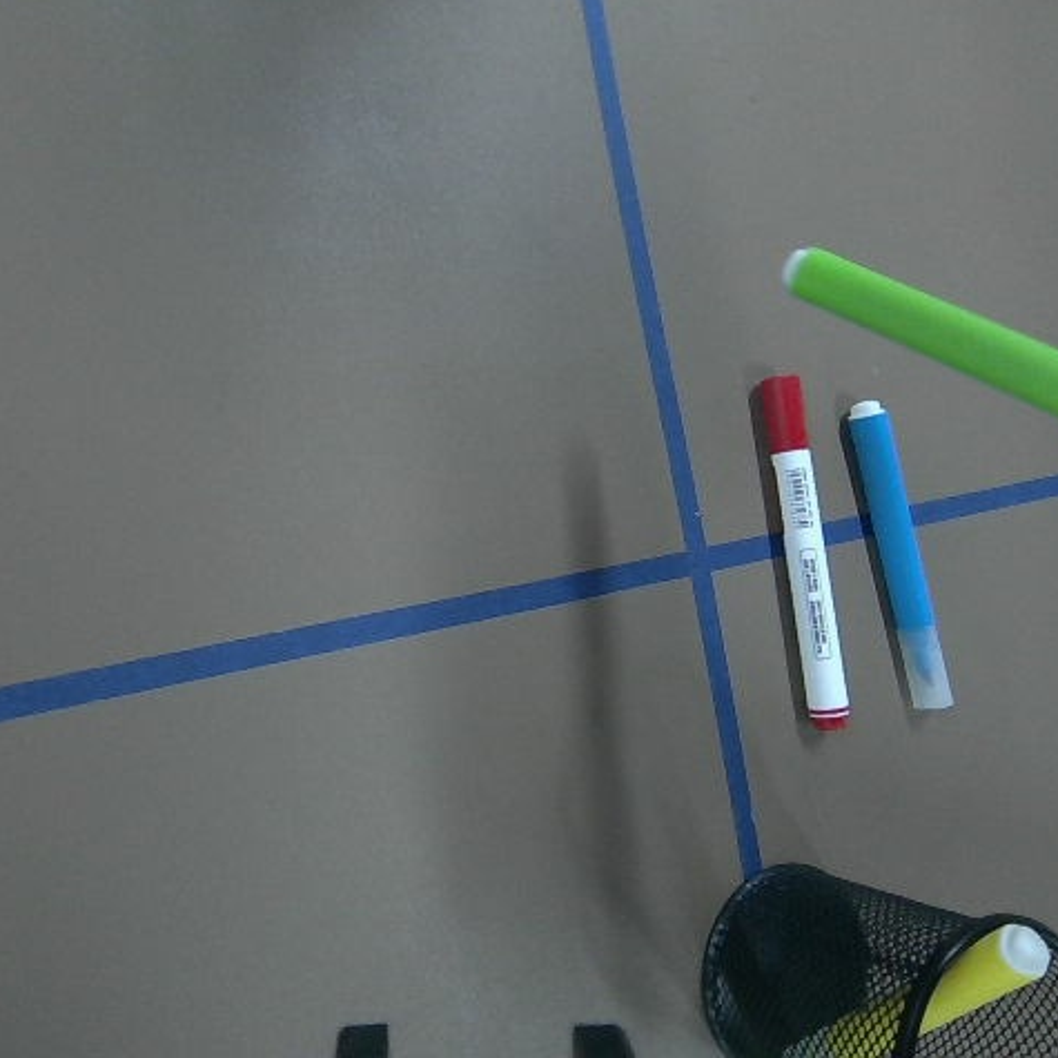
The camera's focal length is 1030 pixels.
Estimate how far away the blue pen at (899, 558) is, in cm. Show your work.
Real span: about 13.3 cm
Edge pixels: (864, 401), (933, 707)
Apparent span = sqrt((933 - 864)^2 + (707 - 401)^2) = 314 px
Distance from the camera = focal length * real span / apparent span = 1030 * 13.3 / 314 = 43.6 cm
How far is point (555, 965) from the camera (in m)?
0.37
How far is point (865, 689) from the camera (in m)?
0.44
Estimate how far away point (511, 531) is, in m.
0.38
